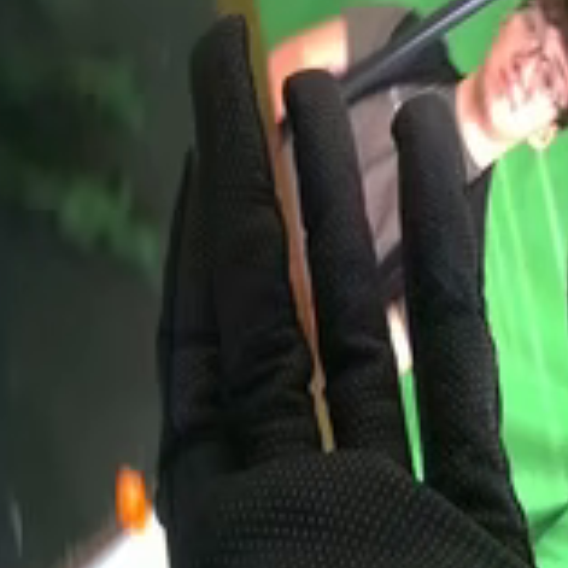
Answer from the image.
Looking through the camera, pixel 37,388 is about 19.2 centimetres away.
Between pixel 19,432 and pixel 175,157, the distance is 15.8 centimetres.
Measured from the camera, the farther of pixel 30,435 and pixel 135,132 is pixel 135,132.
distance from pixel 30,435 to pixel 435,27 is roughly 48.4 centimetres
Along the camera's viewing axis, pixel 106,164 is 24.9 centimetres out.
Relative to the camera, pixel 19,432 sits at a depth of 18.2 centimetres.
